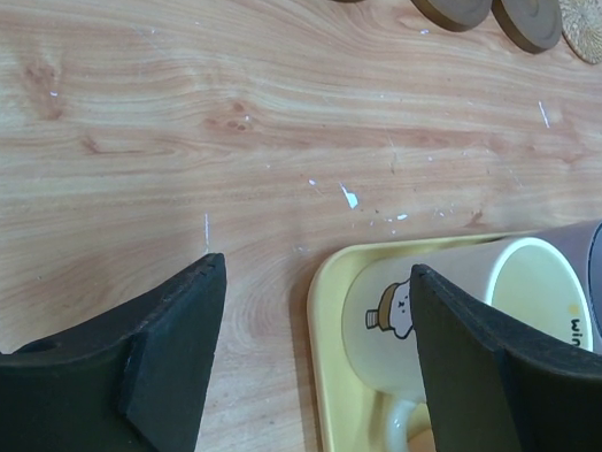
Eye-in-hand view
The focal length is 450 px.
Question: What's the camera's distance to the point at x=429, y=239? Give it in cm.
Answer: 28.3 centimetres

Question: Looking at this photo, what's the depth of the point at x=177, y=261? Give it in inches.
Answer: 8.4 inches

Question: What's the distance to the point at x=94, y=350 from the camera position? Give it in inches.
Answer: 2.9 inches

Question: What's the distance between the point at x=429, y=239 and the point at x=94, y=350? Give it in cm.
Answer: 23.9 centimetres

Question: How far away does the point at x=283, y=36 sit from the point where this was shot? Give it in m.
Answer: 0.266 metres

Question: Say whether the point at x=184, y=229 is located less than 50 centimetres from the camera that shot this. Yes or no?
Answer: Yes

